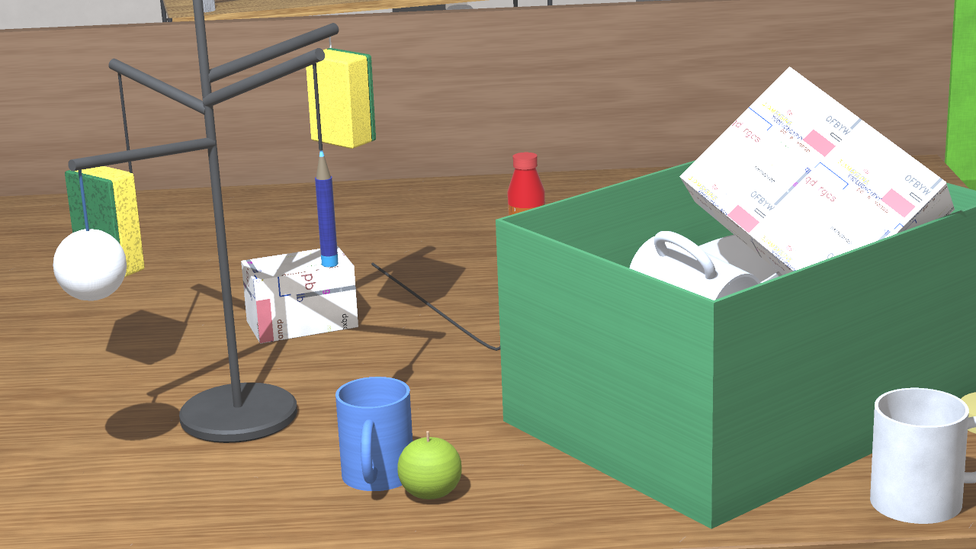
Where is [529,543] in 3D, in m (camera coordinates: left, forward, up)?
(-0.037, 1.532, -0.240)

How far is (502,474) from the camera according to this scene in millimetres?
1656

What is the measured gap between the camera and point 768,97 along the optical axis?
1728mm

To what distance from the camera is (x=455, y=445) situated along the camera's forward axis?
1.717 meters

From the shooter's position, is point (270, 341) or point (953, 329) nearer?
point (953, 329)

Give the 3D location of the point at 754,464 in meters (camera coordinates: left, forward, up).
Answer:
(-0.242, 1.557, -0.173)

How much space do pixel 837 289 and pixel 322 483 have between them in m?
0.522

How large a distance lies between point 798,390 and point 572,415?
0.745ft

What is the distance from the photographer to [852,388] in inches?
63.79

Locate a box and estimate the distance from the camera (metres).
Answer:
(810, 178), 1.673 metres

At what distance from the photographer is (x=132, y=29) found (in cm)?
244.9

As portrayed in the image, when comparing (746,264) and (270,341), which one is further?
(270,341)

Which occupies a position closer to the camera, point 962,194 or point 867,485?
point 867,485

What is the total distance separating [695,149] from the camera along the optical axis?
99.93 inches

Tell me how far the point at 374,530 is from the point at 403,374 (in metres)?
0.342

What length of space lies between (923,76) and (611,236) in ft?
3.013

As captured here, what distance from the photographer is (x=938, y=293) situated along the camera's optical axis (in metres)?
1.666

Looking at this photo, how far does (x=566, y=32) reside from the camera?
2469mm
